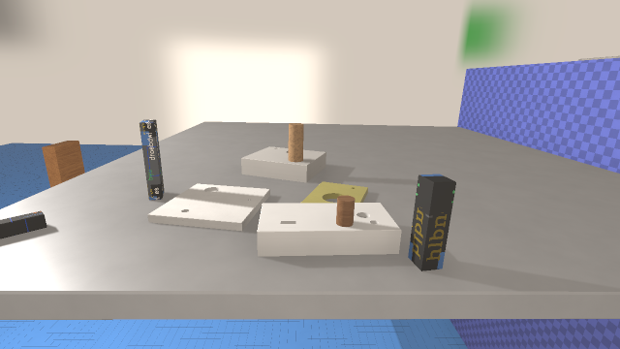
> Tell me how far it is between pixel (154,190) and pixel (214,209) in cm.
12.0 cm
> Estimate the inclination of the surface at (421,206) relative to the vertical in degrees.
0 degrees
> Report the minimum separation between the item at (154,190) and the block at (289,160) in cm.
15.0 cm
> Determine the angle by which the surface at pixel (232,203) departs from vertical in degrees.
90 degrees
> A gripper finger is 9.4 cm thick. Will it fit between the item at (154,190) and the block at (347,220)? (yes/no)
yes
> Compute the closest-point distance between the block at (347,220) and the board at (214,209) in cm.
1.9 cm
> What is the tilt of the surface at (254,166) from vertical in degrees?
0 degrees
